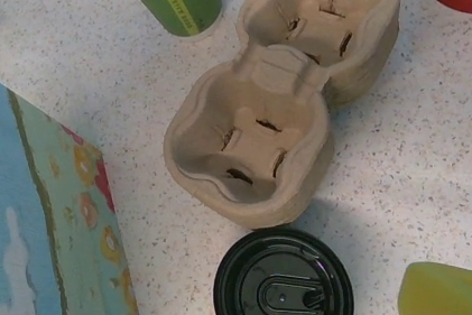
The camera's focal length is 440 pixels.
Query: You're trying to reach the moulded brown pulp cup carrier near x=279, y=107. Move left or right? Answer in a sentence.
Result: In the photo, the moulded brown pulp cup carrier near x=279, y=107 is found to the right of the gripper.
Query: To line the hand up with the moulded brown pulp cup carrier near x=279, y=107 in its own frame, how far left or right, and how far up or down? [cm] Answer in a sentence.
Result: To line the gripper up with the moulded brown pulp cup carrier near x=279, y=107 in its own frame, it should move 7.4cm to the right and 5.9cm down.
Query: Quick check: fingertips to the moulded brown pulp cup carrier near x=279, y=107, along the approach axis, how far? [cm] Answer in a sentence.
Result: The approach depth from the fingertips to the moulded brown pulp cup carrier near x=279, y=107 is about 22.2cm.
